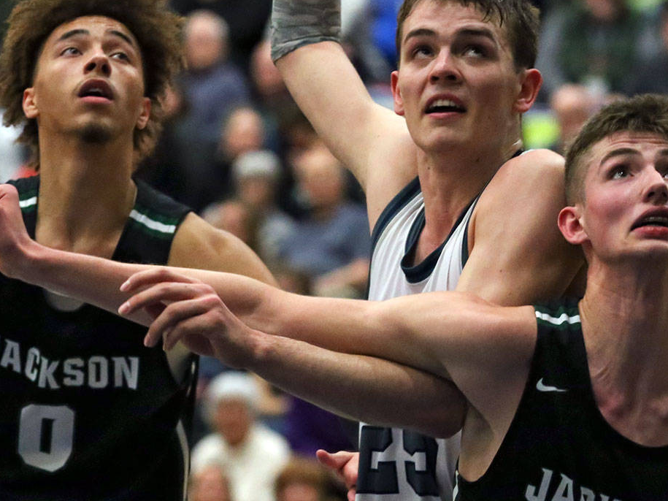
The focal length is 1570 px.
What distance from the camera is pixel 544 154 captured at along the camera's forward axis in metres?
4.62

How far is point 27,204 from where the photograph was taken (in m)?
5.38

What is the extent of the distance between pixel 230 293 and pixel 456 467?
2.73 ft

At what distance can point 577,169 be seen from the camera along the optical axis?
174 inches

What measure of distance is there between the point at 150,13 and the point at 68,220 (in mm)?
926

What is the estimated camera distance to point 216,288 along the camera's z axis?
4285 millimetres

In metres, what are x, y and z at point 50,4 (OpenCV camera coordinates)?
(-1.02, -0.89, 5.69)

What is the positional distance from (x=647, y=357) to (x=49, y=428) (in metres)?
2.02

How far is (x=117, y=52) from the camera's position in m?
5.56

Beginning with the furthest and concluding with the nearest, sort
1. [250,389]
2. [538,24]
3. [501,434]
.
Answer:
[250,389] > [538,24] > [501,434]

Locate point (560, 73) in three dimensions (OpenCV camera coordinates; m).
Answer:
(1.85, -1.45, 12.85)

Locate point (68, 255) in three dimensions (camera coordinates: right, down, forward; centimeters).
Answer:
(-72, 1, 427)

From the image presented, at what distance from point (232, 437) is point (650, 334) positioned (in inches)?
219

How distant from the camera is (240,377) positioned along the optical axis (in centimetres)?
953

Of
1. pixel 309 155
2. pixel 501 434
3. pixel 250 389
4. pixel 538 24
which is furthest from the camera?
pixel 309 155

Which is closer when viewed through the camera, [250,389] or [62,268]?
[62,268]

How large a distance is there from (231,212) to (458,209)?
626 centimetres

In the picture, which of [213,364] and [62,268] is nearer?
[62,268]

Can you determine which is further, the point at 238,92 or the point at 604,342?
the point at 238,92

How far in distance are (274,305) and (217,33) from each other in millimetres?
8690

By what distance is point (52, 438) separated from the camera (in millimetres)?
5129

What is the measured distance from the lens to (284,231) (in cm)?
1115

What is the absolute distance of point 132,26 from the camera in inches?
226
